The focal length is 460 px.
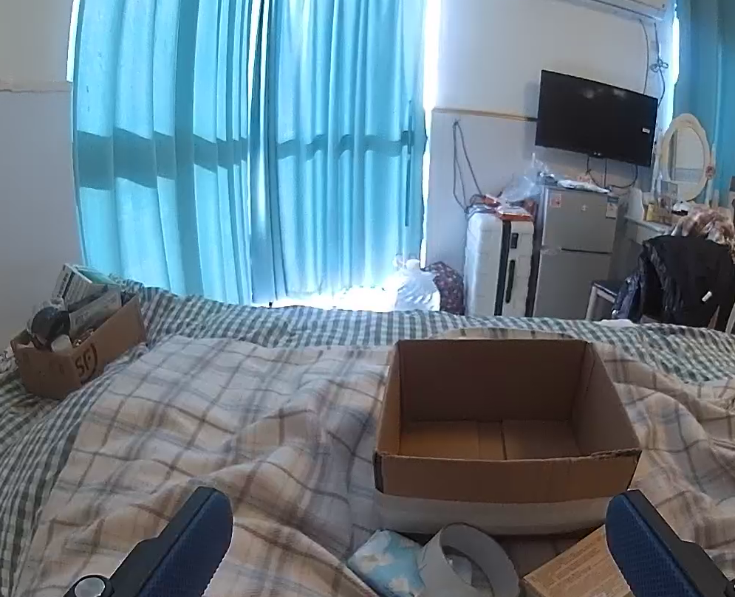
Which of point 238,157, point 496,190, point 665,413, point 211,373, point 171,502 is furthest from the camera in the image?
point 496,190

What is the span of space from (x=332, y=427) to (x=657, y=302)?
1441mm

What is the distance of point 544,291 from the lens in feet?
6.95

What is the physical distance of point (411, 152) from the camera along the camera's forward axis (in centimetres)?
244.8

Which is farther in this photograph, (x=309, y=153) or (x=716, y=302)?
(x=309, y=153)

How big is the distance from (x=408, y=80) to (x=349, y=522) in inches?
95.56

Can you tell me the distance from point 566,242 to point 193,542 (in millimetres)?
2232

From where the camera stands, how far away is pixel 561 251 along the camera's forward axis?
6.767ft

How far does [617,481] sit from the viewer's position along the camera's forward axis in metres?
0.30

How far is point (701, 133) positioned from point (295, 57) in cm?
236.3

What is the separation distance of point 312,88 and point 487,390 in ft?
7.49

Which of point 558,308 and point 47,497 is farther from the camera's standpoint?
point 558,308

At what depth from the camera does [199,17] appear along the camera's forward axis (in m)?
1.44

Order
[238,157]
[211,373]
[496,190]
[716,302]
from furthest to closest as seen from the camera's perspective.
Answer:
[496,190] > [238,157] > [716,302] > [211,373]

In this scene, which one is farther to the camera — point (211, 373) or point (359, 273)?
point (359, 273)

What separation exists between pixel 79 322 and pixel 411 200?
213.3cm

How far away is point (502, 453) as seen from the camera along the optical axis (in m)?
0.46

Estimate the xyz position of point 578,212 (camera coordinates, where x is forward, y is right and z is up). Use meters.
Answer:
(2.018, 1.003, 0.447)

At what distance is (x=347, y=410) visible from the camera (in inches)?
19.68

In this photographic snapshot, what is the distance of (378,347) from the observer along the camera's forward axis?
0.67 m

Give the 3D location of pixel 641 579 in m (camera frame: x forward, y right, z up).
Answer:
(0.069, 0.057, -0.058)

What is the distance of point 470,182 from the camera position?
237.5 centimetres

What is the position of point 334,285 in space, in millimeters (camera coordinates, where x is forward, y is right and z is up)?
(2677, -192, 79)
